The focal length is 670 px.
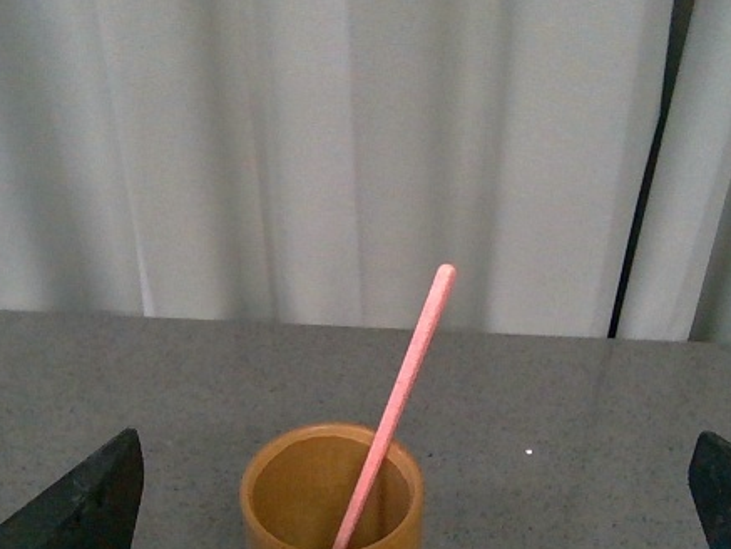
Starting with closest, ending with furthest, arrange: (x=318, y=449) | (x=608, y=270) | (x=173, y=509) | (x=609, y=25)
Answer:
1. (x=318, y=449)
2. (x=173, y=509)
3. (x=609, y=25)
4. (x=608, y=270)

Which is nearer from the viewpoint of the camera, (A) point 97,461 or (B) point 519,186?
(A) point 97,461

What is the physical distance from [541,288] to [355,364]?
18.5cm

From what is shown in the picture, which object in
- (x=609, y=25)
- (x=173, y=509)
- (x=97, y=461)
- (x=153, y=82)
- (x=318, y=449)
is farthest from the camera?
(x=153, y=82)

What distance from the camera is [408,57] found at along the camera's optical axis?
52.9 centimetres

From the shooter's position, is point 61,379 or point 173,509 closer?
point 173,509

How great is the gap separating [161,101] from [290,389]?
0.862 ft

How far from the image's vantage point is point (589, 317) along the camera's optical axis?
628 mm

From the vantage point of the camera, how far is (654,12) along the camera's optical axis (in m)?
0.50

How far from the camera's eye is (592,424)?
0.53m

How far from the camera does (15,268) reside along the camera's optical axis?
25.93 inches

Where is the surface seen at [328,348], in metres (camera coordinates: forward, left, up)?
(0.617, 0.034, -0.069)

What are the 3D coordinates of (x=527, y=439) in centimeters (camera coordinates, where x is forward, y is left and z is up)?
(50.8, -12.4, -12.7)

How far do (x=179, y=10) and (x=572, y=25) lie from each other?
300mm

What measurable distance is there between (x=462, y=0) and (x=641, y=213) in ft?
0.81

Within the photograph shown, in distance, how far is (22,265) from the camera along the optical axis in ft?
2.16

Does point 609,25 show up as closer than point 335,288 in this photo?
Yes

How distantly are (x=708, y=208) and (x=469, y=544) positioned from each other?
0.35m

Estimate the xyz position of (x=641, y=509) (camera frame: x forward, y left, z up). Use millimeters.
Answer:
(446, -186, -159)

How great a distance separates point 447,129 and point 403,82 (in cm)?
5.7

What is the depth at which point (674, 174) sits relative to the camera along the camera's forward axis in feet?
1.84

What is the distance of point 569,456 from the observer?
0.49m

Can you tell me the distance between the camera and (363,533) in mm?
327
